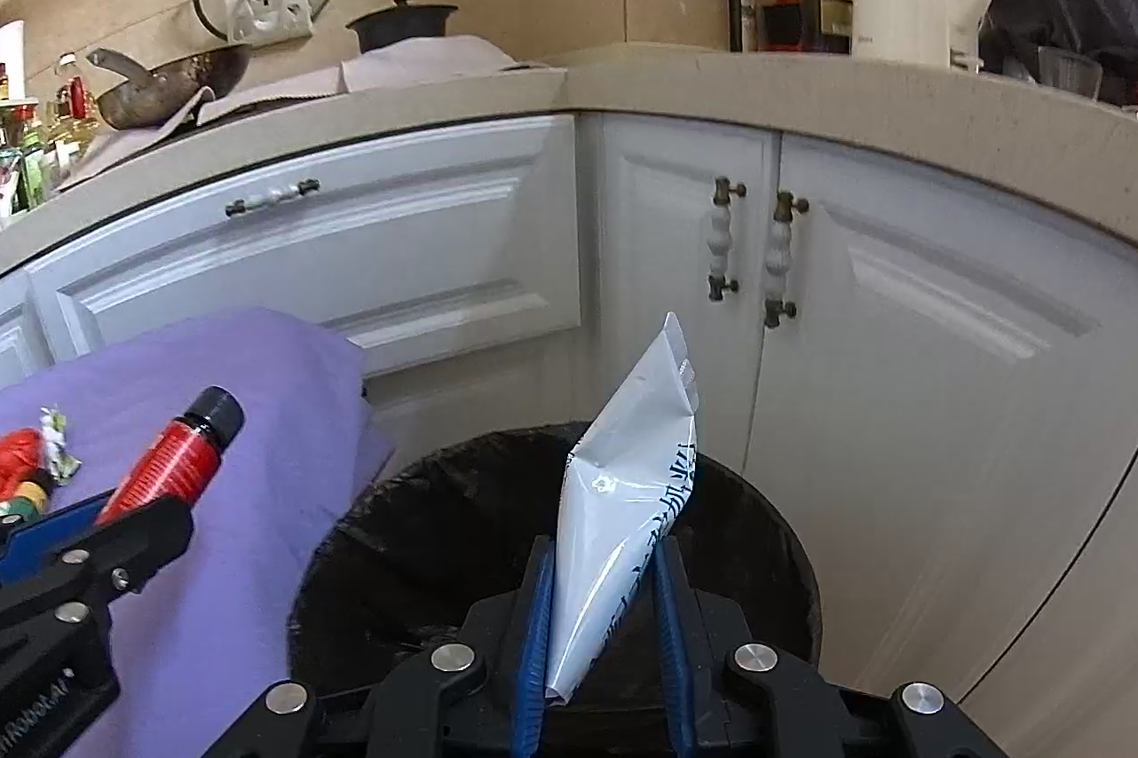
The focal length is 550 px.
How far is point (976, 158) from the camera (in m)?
0.22
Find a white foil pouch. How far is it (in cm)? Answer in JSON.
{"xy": [628, 481], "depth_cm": 12.6}
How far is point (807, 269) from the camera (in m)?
0.41
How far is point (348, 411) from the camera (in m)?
0.38
